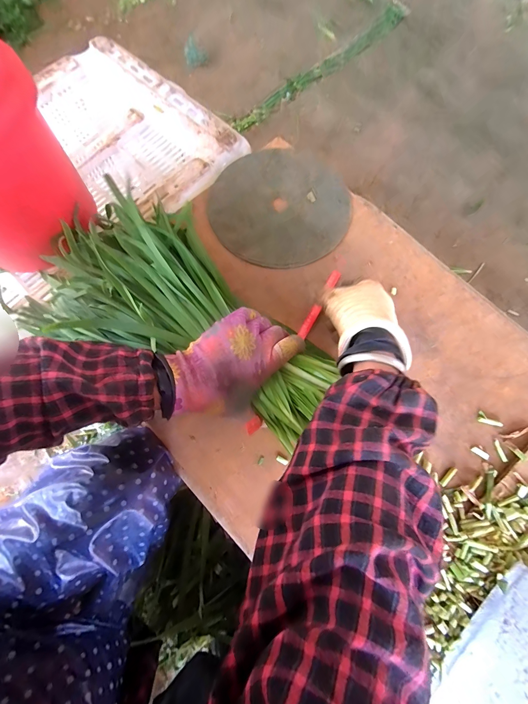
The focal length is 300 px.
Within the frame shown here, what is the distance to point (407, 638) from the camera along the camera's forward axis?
15.4 cm

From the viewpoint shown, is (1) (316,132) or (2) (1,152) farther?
(1) (316,132)

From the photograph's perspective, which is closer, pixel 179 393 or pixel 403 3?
pixel 179 393

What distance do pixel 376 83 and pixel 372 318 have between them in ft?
3.969

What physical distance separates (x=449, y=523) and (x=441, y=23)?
1.714 meters

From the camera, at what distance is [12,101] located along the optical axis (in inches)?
11.45

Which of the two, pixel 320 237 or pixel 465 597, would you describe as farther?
pixel 320 237

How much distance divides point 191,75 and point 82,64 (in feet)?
2.451

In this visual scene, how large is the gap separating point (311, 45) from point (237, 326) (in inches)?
55.25

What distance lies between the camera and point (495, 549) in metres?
0.320

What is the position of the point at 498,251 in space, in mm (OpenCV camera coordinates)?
(681, -292, 867)

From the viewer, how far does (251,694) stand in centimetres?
15.4

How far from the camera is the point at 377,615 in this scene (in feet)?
0.517

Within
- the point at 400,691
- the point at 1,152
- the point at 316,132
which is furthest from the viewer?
the point at 316,132

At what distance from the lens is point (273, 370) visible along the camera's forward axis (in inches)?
11.74

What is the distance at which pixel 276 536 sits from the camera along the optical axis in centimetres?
22.0

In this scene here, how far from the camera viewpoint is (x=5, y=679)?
0.810 feet

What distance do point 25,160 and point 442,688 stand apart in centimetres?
70.3

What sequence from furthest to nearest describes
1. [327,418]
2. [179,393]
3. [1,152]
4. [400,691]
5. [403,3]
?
[403,3]
[1,152]
[179,393]
[327,418]
[400,691]

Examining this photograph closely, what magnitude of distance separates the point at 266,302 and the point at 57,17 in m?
1.606

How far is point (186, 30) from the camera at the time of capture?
1.158 m

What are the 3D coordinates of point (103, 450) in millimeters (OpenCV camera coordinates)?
(-169, 104, 315)

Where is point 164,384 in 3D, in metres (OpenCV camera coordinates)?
(-0.086, 0.029, 0.260)
